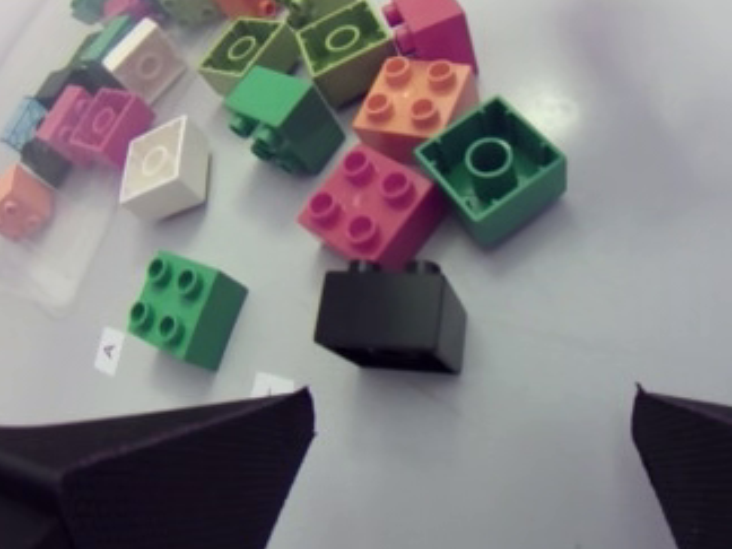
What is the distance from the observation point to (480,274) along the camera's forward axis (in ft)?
0.49

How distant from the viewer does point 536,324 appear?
139 mm

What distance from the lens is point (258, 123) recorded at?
16.6 cm

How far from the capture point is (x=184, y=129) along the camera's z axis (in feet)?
0.62

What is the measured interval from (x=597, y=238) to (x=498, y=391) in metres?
0.06

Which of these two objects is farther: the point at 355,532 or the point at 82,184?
the point at 82,184

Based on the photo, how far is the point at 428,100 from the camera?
5.97 inches

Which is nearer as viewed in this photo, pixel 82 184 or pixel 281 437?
pixel 281 437

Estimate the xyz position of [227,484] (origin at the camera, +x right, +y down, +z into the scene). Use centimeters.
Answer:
(-2.3, 3.3, 7.5)

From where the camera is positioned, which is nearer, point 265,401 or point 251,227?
point 265,401

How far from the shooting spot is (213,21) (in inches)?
9.05

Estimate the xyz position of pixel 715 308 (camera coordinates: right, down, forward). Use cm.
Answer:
(9.8, 1.0, 12.0)

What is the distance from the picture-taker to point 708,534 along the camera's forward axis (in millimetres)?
63

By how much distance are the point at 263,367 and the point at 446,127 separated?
9.5 cm

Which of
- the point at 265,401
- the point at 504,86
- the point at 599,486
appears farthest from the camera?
the point at 504,86

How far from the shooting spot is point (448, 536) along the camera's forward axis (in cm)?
12.7

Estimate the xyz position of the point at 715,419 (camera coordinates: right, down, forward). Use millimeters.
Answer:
(54, 24, 65)

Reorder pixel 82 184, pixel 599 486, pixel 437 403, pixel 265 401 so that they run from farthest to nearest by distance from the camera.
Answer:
1. pixel 82 184
2. pixel 437 403
3. pixel 599 486
4. pixel 265 401

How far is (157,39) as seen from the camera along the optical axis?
0.671 feet

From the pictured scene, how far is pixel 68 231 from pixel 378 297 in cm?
15.9

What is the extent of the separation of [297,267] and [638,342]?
111 mm

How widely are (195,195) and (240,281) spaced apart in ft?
0.13

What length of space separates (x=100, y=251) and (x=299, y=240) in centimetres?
10.9
